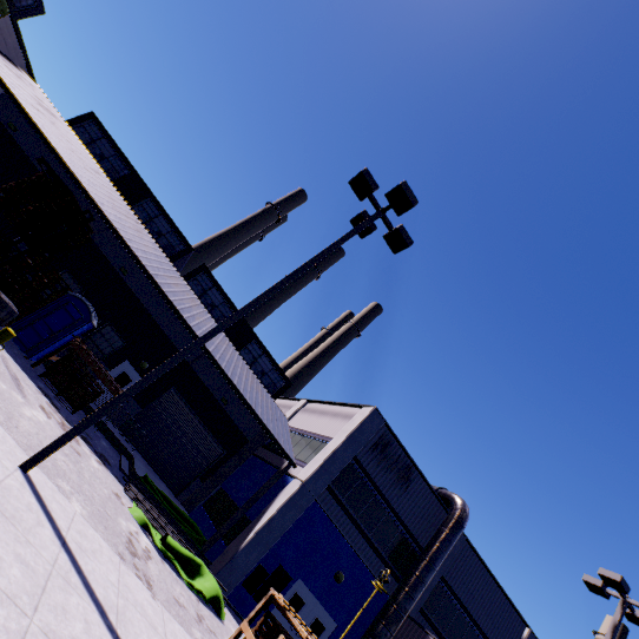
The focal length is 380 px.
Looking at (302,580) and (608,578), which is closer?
(608,578)

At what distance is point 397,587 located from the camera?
682 inches

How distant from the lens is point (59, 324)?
1485cm

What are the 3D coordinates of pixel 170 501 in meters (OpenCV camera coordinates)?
(-6.13, 7.46, 15.18)

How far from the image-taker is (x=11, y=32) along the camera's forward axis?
17.5m

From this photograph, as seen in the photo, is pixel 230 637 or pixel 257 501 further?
pixel 257 501

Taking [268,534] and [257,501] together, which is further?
[257,501]

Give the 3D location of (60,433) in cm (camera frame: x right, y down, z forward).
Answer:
(-759, 333, 1079)

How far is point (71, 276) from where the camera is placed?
2021 centimetres

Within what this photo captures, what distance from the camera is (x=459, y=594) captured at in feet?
64.3

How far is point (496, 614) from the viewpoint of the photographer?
20.5 m

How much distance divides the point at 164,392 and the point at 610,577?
20973mm

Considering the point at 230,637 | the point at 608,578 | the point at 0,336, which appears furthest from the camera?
the point at 608,578

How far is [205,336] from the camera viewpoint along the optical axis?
25.8 feet

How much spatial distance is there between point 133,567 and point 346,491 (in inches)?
444

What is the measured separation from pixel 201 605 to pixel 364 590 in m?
9.43

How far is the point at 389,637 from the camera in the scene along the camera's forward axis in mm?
16122

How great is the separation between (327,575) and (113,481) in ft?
33.6

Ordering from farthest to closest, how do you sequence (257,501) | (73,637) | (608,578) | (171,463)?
1. (171,463)
2. (257,501)
3. (608,578)
4. (73,637)

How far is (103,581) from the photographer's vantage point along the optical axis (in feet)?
19.3

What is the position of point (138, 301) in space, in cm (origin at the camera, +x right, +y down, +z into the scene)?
(-1043, -105, 2142)

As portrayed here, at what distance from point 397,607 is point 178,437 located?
45.8ft

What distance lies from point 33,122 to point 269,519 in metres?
18.8
